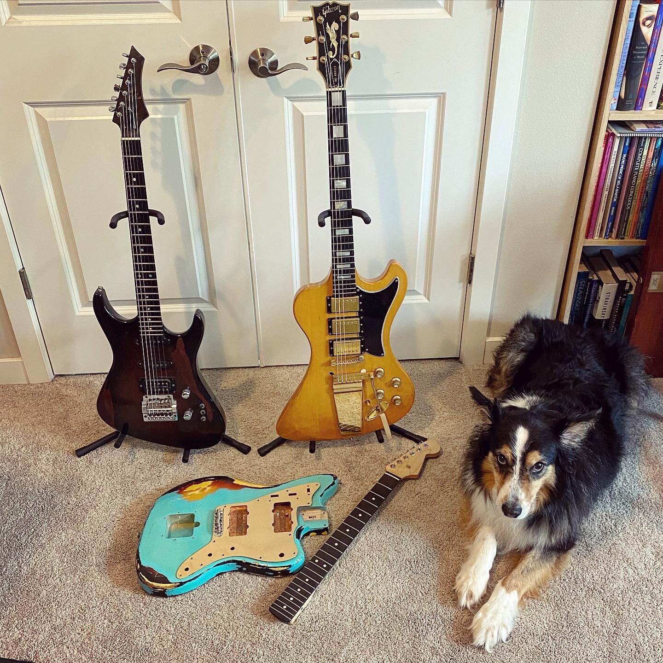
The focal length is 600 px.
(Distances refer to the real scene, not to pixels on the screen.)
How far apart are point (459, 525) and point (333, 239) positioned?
84 centimetres

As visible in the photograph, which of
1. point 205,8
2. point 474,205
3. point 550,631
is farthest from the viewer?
point 474,205

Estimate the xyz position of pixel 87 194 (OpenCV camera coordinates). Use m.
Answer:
(-0.76, -0.43, 1.87)

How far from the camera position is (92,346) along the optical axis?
214cm

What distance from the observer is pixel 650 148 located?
6.14ft

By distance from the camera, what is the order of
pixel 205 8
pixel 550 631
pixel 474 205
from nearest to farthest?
pixel 550 631 < pixel 205 8 < pixel 474 205

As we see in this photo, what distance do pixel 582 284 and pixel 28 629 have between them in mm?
1936

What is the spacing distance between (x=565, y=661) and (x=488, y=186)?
1.32m

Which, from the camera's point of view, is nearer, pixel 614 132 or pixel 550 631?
pixel 550 631

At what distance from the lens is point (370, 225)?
6.45ft

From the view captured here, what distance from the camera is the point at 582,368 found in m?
1.71

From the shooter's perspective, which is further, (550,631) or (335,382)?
(335,382)

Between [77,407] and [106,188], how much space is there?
0.75 metres

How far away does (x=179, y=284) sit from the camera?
2047 mm

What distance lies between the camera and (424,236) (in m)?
2.02

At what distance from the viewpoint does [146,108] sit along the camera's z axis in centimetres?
158

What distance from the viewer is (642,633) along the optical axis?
135 cm

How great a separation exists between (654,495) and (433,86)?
1.34 m

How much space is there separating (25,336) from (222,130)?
1.00 m

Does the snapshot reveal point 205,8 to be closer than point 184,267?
Yes

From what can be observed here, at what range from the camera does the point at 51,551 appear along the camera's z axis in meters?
1.55

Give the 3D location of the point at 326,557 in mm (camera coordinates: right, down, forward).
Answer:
(-12, 564, 1501)

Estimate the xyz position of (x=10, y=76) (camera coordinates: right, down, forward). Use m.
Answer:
(-0.90, -0.71, 1.69)
